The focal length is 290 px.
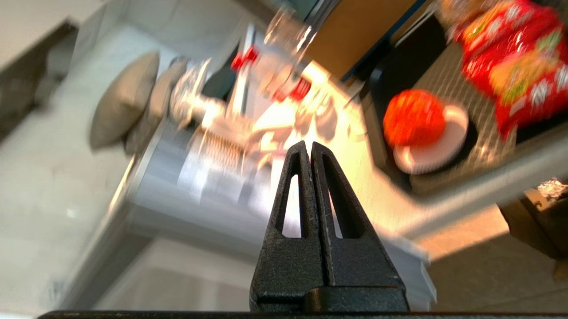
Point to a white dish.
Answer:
(443, 150)

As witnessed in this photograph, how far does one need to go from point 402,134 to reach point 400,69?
6.78 inches

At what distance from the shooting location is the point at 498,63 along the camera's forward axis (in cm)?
31.3

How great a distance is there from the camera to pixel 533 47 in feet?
0.946

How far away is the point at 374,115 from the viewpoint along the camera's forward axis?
46.6 cm

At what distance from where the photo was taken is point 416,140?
0.365 metres

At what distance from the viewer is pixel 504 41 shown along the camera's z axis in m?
0.309

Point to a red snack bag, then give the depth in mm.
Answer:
[510, 67], 300 mm

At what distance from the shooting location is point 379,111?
467 mm

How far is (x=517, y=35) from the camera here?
0.299 metres

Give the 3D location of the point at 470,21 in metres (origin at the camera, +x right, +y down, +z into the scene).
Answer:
(0.253, -0.190, 0.379)

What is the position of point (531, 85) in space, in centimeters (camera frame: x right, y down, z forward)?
(24.8, -7.6, 27.9)

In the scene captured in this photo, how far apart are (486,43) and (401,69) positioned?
16.5cm

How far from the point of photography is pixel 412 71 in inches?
18.28
